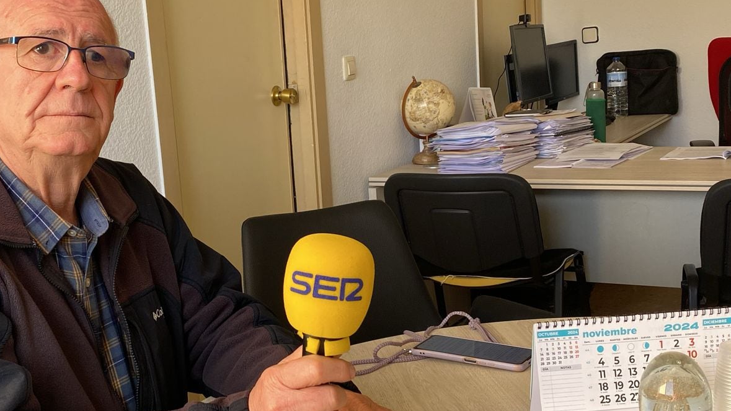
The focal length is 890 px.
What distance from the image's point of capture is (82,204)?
139 cm

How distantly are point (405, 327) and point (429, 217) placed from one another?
941 millimetres

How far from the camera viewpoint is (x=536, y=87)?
4726mm

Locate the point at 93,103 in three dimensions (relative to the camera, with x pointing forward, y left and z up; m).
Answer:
(1.32, 0.41, 0.15)

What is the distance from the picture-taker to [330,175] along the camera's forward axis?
3412mm

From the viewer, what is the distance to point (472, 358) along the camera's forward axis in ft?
4.90

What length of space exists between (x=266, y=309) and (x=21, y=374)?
0.62m

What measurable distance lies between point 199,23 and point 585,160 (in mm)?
1616

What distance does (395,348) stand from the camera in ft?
5.26

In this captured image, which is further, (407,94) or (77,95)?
(407,94)

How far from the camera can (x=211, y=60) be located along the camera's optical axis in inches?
113

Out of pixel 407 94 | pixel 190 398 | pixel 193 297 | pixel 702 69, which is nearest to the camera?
pixel 193 297

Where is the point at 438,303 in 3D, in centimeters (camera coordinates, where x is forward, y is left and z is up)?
(349, -28, -38)

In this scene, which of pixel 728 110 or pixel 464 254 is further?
pixel 728 110

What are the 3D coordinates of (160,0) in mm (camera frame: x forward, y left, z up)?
(2566, 600, 602)

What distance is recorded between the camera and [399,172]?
3493mm

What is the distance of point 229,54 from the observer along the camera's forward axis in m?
2.97

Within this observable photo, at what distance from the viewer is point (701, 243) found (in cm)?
268

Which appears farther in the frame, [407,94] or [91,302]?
[407,94]

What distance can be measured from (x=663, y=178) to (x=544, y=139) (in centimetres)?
71

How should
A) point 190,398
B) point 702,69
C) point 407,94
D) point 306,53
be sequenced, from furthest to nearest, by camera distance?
1. point 702,69
2. point 407,94
3. point 306,53
4. point 190,398

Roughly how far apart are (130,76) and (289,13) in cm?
96

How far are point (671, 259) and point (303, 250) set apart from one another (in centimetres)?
270
